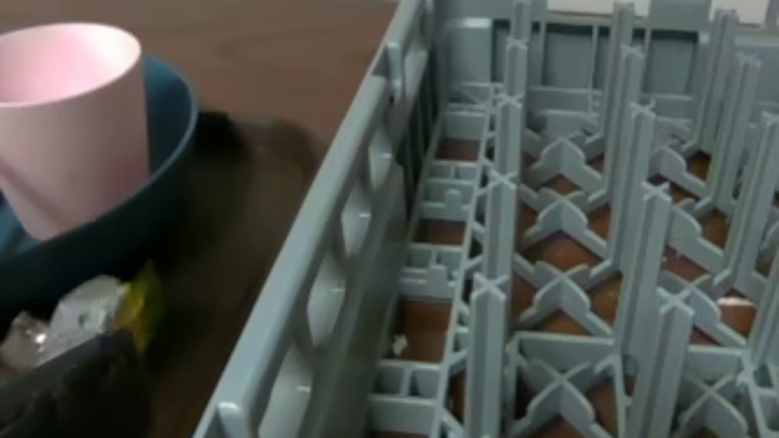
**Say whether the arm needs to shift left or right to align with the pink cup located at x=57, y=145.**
Left

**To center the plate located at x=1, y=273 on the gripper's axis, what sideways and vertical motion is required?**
Left 18.7 centimeters, then down 9.9 centimeters

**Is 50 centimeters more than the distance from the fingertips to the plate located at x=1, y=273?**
Yep

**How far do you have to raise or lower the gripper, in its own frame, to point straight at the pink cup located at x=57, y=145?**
Down 6.6 centimeters

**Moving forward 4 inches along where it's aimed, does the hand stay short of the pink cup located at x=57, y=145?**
Yep

